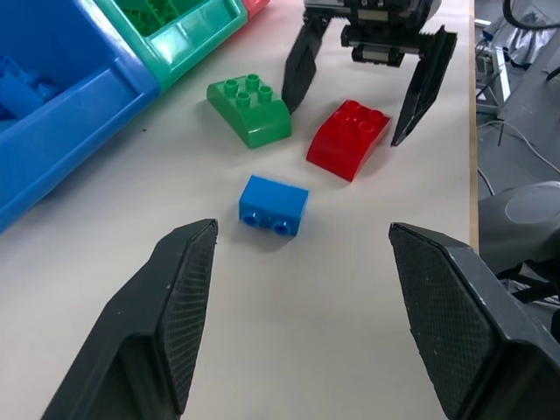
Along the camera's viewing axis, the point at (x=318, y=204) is 0.188 m out.
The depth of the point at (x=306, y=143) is 0.223 m.
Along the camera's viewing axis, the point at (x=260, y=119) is 0.218 m out.
